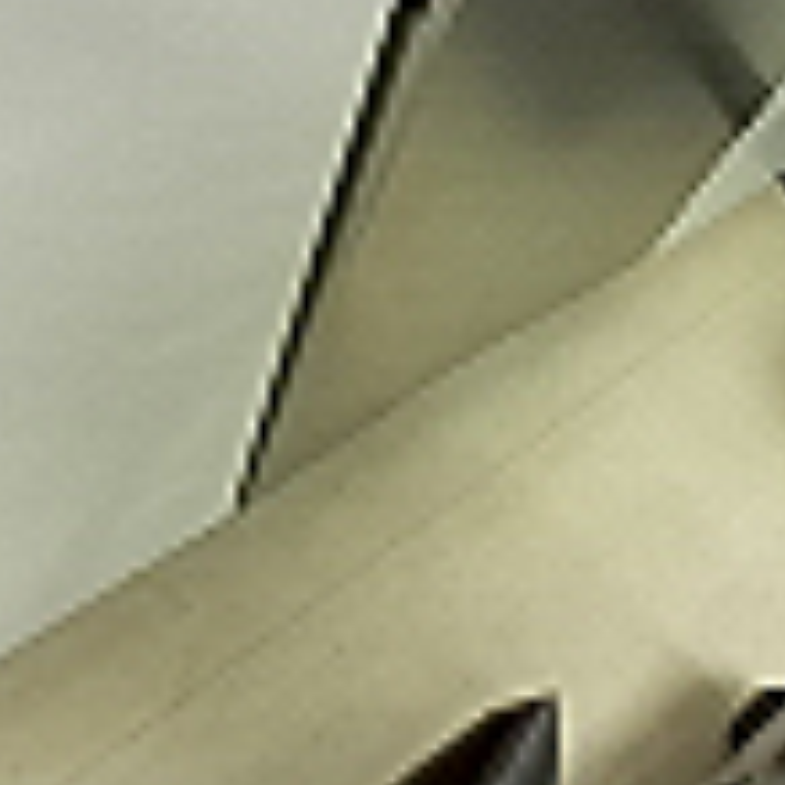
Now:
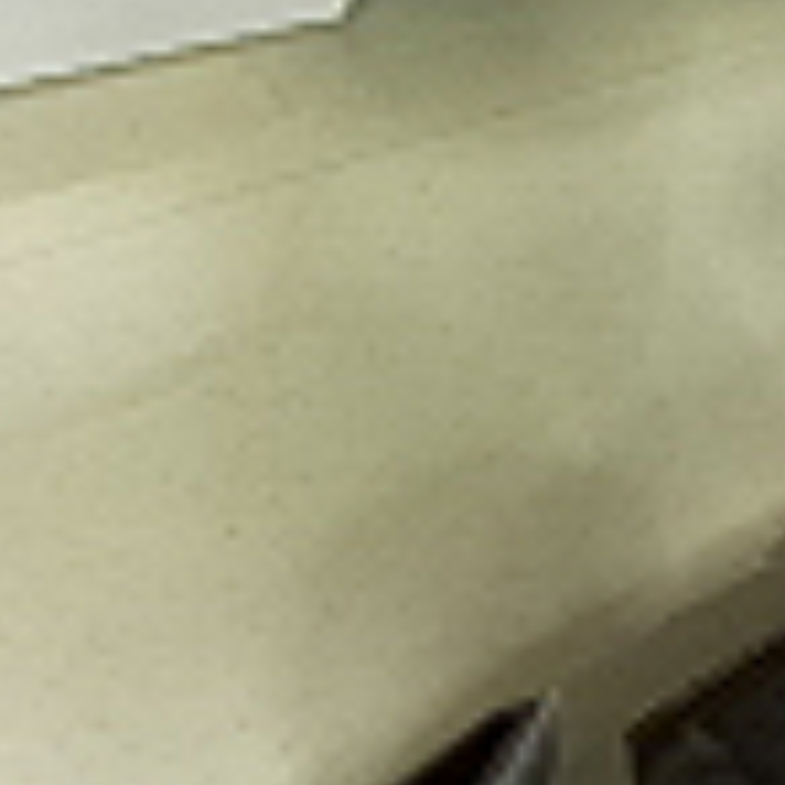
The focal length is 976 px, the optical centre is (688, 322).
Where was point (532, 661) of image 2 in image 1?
out of view
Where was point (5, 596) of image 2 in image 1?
out of view
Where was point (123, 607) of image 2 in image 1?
out of view
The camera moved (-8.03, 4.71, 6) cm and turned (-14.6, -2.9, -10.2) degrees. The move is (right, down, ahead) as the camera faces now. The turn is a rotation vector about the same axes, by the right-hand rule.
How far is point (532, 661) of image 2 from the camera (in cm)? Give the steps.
Same point in image 1: out of view, so can't triangulate
Depth by eye ≈ 88.1 cm
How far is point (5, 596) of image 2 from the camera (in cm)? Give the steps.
Same point in image 1: out of view, so can't triangulate
Depth by eye ≈ 73.2 cm
